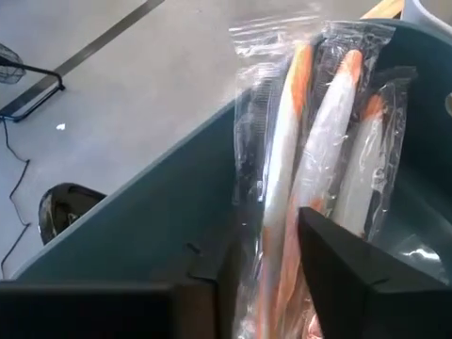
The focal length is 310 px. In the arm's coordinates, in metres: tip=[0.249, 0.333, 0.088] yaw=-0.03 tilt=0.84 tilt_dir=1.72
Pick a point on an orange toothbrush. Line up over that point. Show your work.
Orange toothbrush: at (269, 226)
Going straight down, the gripper lands at: (274, 231)
Error right in the picture ~ -0.002 m
Error up in the picture ~ 0.002 m
Picture right, in the arm's axes = (cos(yaw), sin(yaw)) = (cos(-0.03), sin(-0.03)) = (1.000, -0.030)
Picture up, in the arm's axes = (-sin(yaw), cos(yaw)) = (0.030, 1.000)
Move = error right * picture right + error up * picture up = -0.002 * (1.000, -0.030) + 0.002 * (0.030, 1.000) = (-0.002, 0.002) m
Goal = tip + move = (0.249, 0.333) + (-0.002, 0.002) = (0.247, 0.335) m
Distance to move = sqrt((-0.002)**2 + 0.002**2) = 0.003 m
Already lined up (within 0.02 m)? 0.003 < 0.02, so yes
